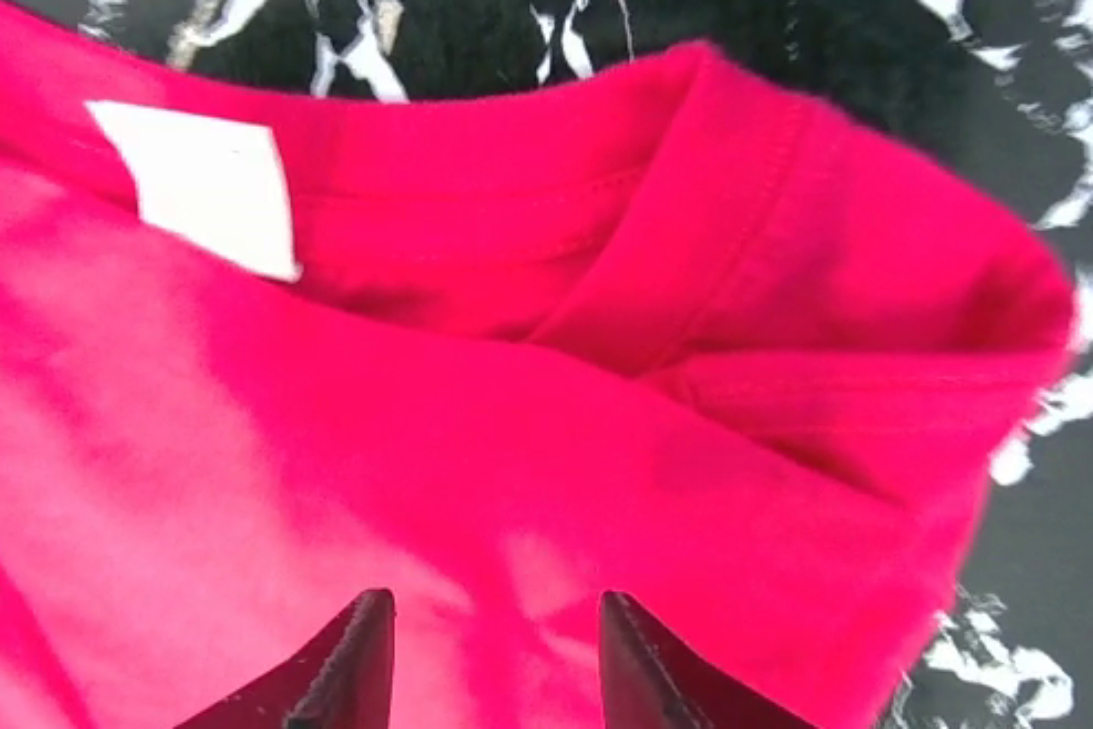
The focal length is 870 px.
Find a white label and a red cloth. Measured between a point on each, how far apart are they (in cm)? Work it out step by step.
White label: pixel (211, 185), depth: about 15.1 cm
Red cloth: pixel (655, 331), depth: about 15.1 cm
Gap in the image plane: about 8.1 cm
Depth gap = 15.1 - 15.1 = 0.0 cm
Total distance = sqrt(gap in the image plane^2 + depth gap^2) = sqrt(8.1^2 + 0.0^2) = 8.1 cm
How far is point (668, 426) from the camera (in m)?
0.152
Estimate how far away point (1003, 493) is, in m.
0.165
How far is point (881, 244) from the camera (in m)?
0.144
